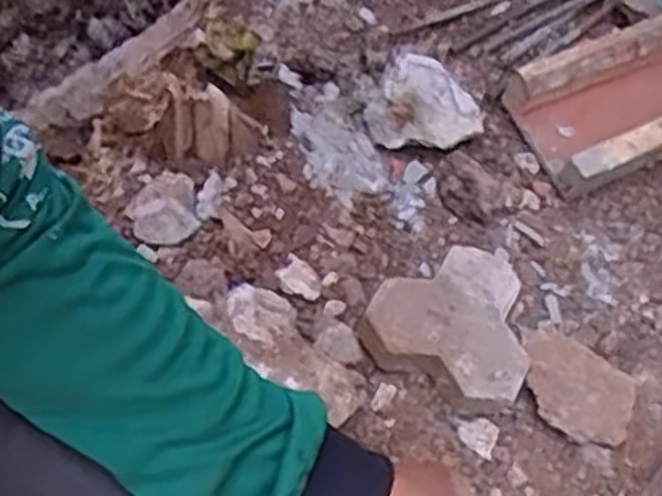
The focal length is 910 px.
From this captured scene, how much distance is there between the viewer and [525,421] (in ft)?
3.530

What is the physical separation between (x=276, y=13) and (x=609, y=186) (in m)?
0.592

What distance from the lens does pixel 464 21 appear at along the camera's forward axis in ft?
4.548

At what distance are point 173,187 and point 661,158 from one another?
68.0 centimetres

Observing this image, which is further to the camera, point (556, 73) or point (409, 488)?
point (556, 73)

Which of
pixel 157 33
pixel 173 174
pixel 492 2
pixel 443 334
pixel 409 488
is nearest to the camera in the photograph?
pixel 409 488

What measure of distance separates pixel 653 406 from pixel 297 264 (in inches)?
18.32

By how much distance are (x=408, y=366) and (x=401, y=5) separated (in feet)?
2.031

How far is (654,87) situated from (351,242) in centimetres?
51.0

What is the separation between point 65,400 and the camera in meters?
0.450

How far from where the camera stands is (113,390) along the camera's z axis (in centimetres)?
44.5

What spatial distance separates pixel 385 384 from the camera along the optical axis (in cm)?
109.0

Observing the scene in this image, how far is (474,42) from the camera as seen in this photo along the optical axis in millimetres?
1361

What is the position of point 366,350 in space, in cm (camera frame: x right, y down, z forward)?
(4.3, 12.3, 109.9)

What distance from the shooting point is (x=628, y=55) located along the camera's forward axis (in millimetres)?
1275

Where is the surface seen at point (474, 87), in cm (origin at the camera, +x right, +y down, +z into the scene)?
(20.6, -23.0, 130.5)

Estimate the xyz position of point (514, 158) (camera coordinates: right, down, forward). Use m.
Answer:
(0.253, -0.123, 1.251)

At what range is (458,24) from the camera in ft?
4.550

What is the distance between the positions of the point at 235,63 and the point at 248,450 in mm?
748

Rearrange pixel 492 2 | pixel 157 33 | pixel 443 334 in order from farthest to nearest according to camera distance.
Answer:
pixel 157 33
pixel 492 2
pixel 443 334

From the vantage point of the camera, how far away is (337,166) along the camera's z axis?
1.214 m
